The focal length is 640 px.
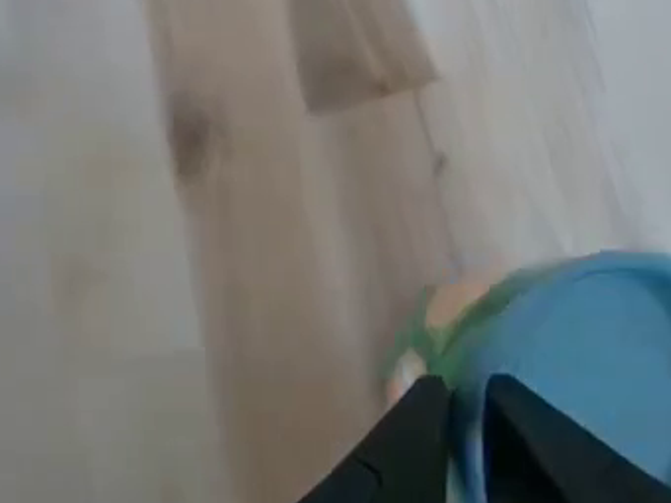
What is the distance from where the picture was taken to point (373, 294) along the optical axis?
0.600ft

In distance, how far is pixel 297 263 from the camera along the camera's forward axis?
0.621 ft

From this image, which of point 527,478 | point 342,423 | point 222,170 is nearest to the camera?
point 527,478

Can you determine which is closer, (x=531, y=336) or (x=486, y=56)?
(x=531, y=336)

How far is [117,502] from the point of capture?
187 millimetres

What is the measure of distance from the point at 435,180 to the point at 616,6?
0.07 meters

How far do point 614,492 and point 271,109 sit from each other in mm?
160

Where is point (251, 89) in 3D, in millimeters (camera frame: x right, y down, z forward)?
(-25, -49, 202)

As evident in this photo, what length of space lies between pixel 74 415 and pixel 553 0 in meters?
0.19

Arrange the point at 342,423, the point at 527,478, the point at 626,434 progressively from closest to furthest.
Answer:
the point at 527,478, the point at 626,434, the point at 342,423

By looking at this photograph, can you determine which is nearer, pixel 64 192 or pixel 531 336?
pixel 531 336

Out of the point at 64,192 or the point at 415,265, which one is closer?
the point at 415,265

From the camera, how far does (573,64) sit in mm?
183

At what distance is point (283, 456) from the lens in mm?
180

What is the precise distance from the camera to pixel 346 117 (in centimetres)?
19.4

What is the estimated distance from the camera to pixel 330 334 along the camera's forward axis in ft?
0.60

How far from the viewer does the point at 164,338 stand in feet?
0.63

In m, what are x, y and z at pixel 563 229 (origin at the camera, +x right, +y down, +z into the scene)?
(0.064, -0.006, 0.175)

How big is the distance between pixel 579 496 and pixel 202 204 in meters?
0.15

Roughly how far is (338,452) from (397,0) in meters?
0.13

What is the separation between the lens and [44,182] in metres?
0.21

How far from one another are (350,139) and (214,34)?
5.6 cm

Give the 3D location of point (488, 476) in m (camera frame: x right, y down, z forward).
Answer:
(0.024, 0.035, 0.097)
